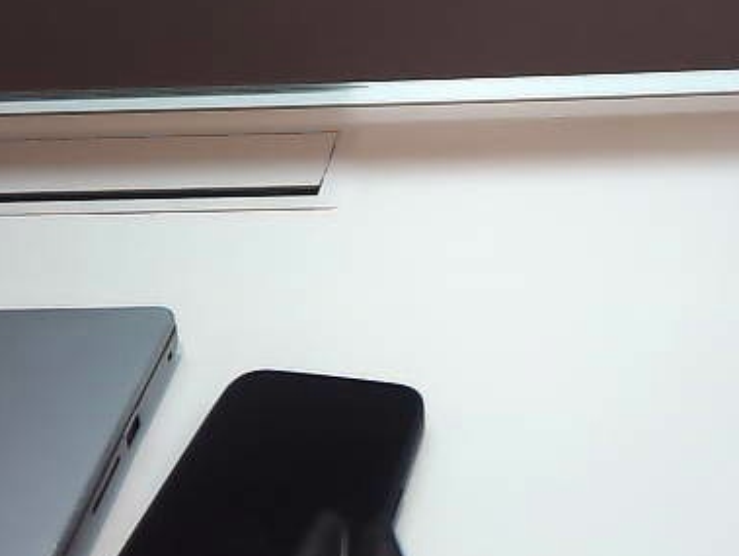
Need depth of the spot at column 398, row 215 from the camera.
19.4 inches
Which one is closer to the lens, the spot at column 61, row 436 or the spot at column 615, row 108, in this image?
the spot at column 61, row 436
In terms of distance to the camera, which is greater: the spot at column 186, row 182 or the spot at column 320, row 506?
the spot at column 186, row 182
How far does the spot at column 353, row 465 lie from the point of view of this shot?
12.6 inches
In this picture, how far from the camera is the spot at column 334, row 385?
14.0 inches
